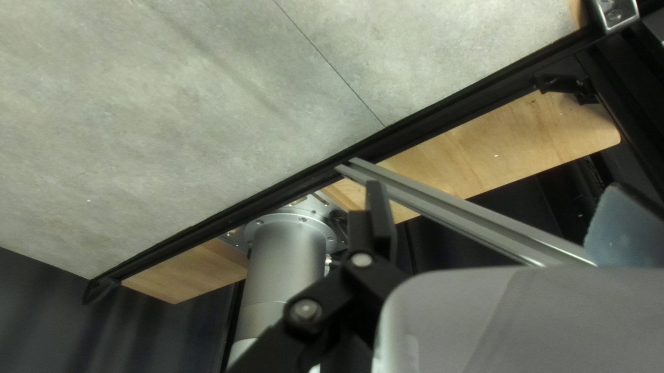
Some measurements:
Seen from the camera, the point at (37, 175) lies further off than the point at (560, 347) by about 0.37 m.
In this photo, of the point at (55, 76) and the point at (66, 335), the one closer to the camera is the point at (55, 76).
The real-world distance between the point at (560, 347) and the point at (37, 175) is approximately 0.53 m.
Comparing how far the point at (61, 175) and the point at (635, 201) are from the camera, the nearer is the point at (635, 201).
The point at (263, 220) appears at a camera distance of 0.48 m.
distance from the point at (61, 175) to the point at (66, 335) is roughly 0.32 m
In the real scene, the point at (263, 220) and the point at (635, 201) are separated by 0.40 m, point to point.
